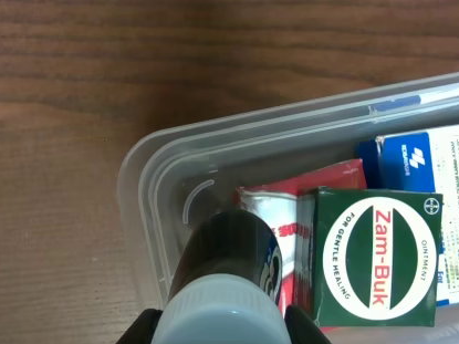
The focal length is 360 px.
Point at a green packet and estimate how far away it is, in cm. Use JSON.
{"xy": [367, 253], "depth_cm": 16.8}
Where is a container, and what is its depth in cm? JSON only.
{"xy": [247, 149], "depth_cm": 22.4}
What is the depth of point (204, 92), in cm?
22.2
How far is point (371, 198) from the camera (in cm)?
16.9
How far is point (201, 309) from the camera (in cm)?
7.6
